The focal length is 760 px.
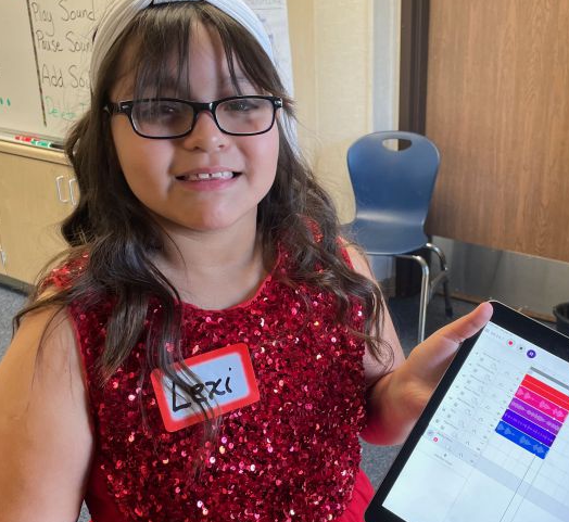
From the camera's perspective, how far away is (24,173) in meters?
3.34

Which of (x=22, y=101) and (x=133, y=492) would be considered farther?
(x=22, y=101)

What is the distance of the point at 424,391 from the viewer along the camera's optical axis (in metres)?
0.85

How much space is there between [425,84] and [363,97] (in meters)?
0.28

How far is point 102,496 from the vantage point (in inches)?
32.1

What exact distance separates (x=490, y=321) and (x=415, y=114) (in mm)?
2615

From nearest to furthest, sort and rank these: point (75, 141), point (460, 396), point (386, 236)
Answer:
point (460, 396), point (75, 141), point (386, 236)

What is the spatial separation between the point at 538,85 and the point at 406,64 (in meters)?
0.55

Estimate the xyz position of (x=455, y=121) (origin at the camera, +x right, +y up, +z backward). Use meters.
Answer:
(0.70, 0.57, -3.18)

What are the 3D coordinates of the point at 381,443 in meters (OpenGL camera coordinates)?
(0.12, -0.23, -0.97)

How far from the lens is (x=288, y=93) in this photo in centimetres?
86

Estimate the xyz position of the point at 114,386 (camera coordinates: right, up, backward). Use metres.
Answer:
(-0.17, -0.13, -0.76)

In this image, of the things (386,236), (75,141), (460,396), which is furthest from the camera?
(386,236)

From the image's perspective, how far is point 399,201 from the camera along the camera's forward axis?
120 inches

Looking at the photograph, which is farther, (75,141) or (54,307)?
(75,141)

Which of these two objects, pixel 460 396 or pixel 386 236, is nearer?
pixel 460 396

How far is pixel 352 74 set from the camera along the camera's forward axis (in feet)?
10.4

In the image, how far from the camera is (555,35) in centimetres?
281

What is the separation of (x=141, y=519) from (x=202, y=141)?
1.32 feet

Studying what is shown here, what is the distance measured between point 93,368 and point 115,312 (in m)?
0.06

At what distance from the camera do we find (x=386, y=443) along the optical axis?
3.19 feet

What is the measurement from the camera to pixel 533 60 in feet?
9.47

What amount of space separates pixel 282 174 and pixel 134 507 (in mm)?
432
